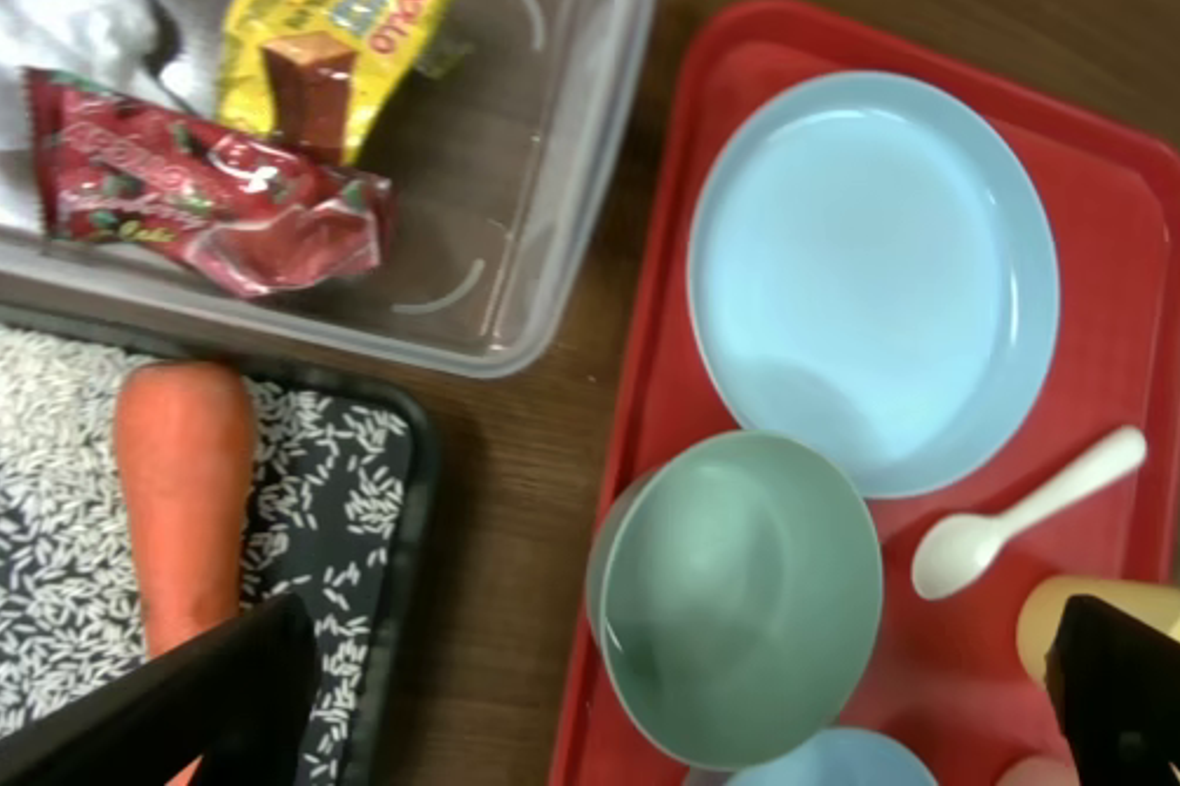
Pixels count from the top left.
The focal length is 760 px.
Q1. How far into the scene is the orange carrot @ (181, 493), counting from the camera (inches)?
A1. Looks like 9.2 in.

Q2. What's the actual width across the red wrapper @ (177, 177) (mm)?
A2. I'd estimate 47 mm.

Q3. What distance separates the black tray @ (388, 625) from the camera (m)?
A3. Maybe 0.283 m.

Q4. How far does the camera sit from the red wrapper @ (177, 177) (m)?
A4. 0.241 m or so.

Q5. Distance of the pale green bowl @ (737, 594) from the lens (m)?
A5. The camera is 0.323 m from the pale green bowl @ (737, 594).

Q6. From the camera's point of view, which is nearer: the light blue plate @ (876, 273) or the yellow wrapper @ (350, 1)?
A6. The yellow wrapper is in front.

